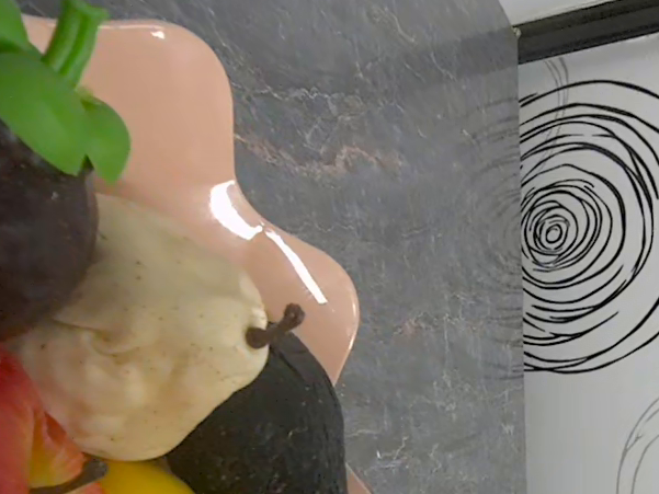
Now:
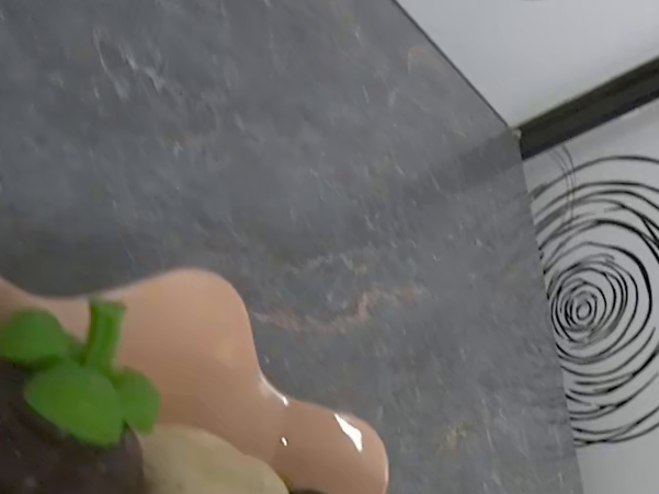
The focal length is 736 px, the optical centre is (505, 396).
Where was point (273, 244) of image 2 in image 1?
[256, 59]
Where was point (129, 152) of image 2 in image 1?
out of view
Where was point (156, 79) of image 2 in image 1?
out of view
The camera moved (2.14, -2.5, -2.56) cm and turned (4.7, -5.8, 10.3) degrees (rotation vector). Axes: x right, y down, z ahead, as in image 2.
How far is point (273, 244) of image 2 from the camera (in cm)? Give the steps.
Same point in image 1: (256, 59)
Lens distortion: small, but non-square pixels can throw off triangulation
Depth by eye ≈ 40.7 cm
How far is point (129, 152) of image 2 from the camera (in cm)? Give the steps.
Same point in image 1: out of view, so can't triangulate
Depth by eye ≈ 33.3 cm
